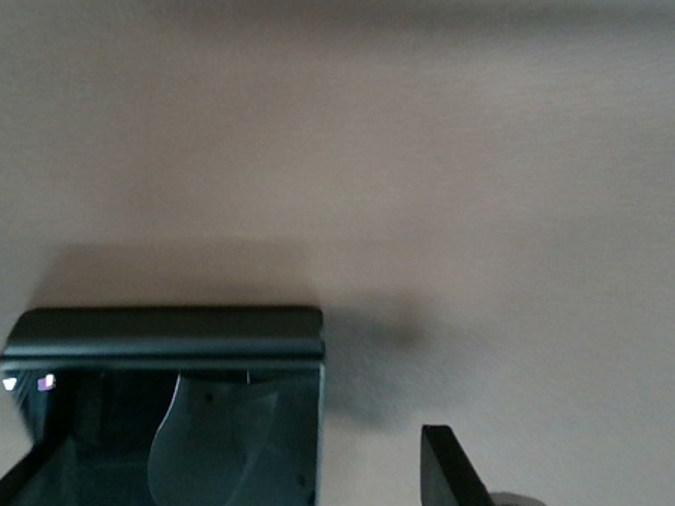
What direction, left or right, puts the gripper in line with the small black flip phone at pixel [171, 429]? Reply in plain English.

With the gripper as reference, the small black flip phone at pixel [171, 429] sits to the left.

